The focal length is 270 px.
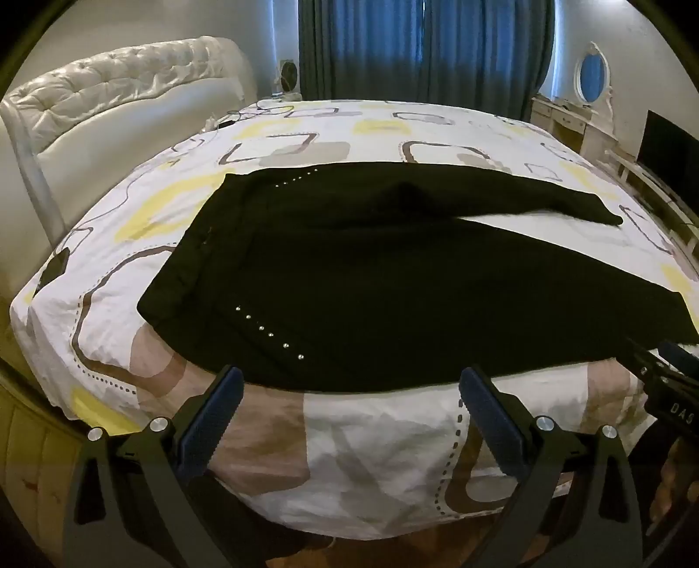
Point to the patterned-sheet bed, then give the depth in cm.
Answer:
(371, 437), 18.3 cm

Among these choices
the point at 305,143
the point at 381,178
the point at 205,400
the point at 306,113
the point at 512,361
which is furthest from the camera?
the point at 306,113

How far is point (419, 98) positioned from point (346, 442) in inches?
121.04

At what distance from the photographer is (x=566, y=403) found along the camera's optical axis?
0.18 m

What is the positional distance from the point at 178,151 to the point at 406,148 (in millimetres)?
776

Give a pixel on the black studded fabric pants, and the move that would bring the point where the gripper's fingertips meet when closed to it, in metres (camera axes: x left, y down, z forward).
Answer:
[350, 279], offset (0.001, -0.048, 0.143)

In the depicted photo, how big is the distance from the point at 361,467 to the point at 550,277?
0.30 meters

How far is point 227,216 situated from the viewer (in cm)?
37.2

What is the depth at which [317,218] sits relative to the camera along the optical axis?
0.35 metres

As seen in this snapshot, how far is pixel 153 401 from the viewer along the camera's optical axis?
192 millimetres

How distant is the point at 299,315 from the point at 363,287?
0.225ft

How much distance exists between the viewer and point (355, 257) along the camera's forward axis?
0.972 ft

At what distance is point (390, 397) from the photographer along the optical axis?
0.20 metres

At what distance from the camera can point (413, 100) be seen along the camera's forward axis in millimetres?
2256

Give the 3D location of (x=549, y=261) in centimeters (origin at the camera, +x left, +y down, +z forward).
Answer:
(-27.0, -4.4, 29.1)

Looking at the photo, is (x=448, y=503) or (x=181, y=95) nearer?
(x=448, y=503)

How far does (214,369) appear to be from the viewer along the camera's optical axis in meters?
0.21

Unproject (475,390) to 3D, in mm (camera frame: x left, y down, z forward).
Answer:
(-49, 39, 94)

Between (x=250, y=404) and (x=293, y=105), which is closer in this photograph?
(x=250, y=404)
